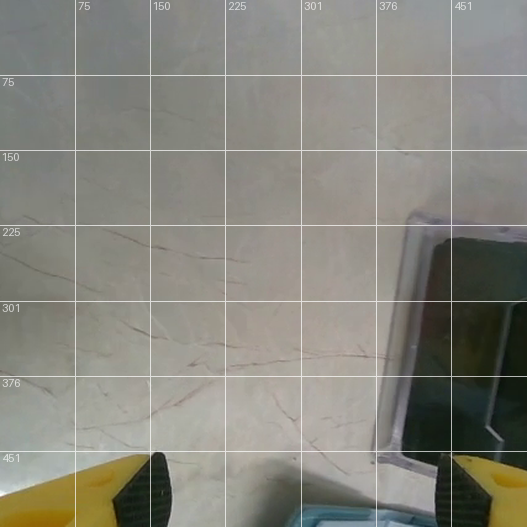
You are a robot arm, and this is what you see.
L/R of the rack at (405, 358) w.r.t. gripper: Right.
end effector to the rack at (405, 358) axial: 0.104 m.
